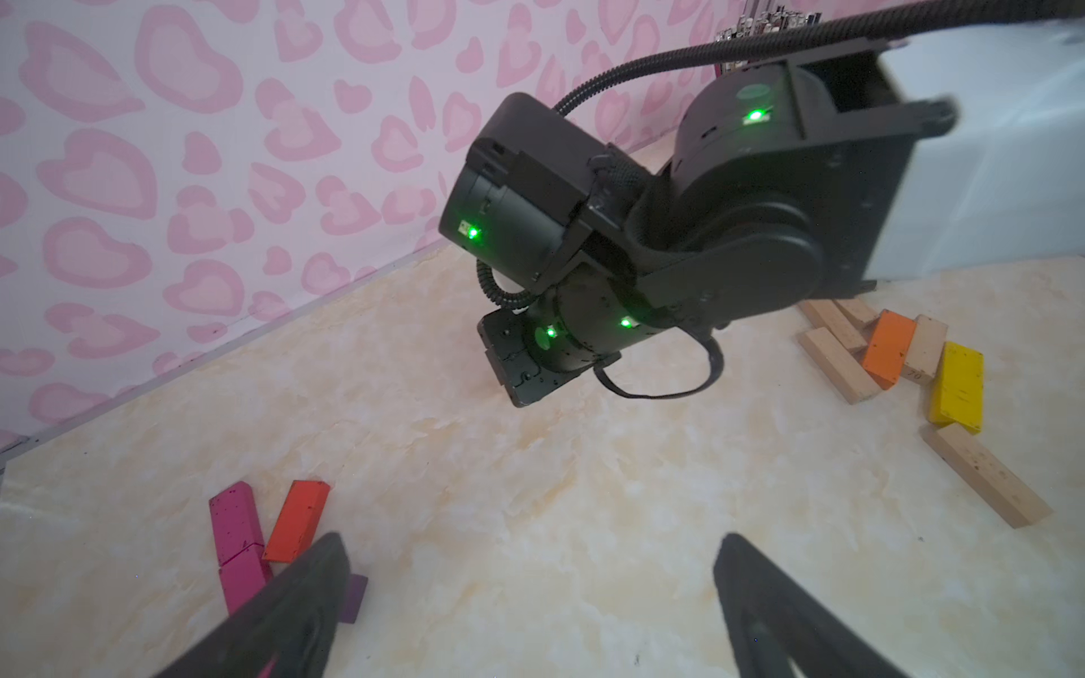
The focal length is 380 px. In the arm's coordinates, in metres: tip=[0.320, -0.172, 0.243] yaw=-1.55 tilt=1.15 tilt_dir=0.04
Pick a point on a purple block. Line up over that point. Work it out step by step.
Purple block: pixel (235, 521)
Spot straight below the gripper: (553, 627)
Error right in the image ≈ -0.270 m
Error up in the image ≈ 0.072 m
Image right, in the arm's axes = (cos(yaw), sin(yaw)) = (cos(-1.55), sin(-1.55)) = (0.021, -1.000)
Image up, in the arm's axes = (-sin(yaw), cos(yaw)) = (1.000, 0.021)
Move = error right × image right + error up × image up = -0.270 × (0.021, -1.000) + 0.072 × (1.000, 0.021) = (0.066, 0.272) m
Goal = tip + move = (0.320, -0.172) + (0.066, 0.272) = (0.386, 0.100) m
Distance to move = √(0.066² + 0.272²) = 0.280 m
Already lined up (within 0.02 m)? 0.280 ≥ 0.02, so no
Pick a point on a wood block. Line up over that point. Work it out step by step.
Wood block: pixel (853, 382)
Spot straight below the gripper: (553, 627)
Error right in the image ≈ 0.290 m
Error up in the image ≈ 0.171 m
Image right, in the arm's axes = (cos(yaw), sin(yaw)) = (cos(-1.55), sin(-1.55)) = (0.021, -1.000)
Image up, in the arm's axes = (-sin(yaw), cos(yaw)) = (1.000, 0.021)
Move = error right × image right + error up × image up = 0.290 × (0.021, -1.000) + 0.171 × (1.000, 0.021) = (0.177, -0.286) m
Goal = tip + move = (0.320, -0.172) + (0.177, -0.286) = (0.497, -0.458) m
Distance to move = √(0.177² + (-0.286)²) = 0.336 m
Already lined up (within 0.02 m)? 0.336 ≥ 0.02, so no
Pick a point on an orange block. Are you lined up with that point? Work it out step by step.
Orange block: pixel (883, 361)
Spot straight below the gripper: (553, 627)
Error right in the image ≈ 0.326 m
Error up in the image ≈ 0.190 m
Image right, in the arm's axes = (cos(yaw), sin(yaw)) = (cos(-1.55), sin(-1.55)) = (0.021, -1.000)
Image up, in the arm's axes = (-sin(yaw), cos(yaw)) = (1.000, 0.021)
Move = error right × image right + error up × image up = 0.326 × (0.021, -1.000) + 0.190 × (1.000, 0.021) = (0.197, -0.322) m
Goal = tip + move = (0.320, -0.172) + (0.197, -0.322) = (0.517, -0.494) m
Distance to move = √(0.197² + (-0.322)²) = 0.377 m
Lined up (within 0.02 m)? 0.377 ≥ 0.02, so no
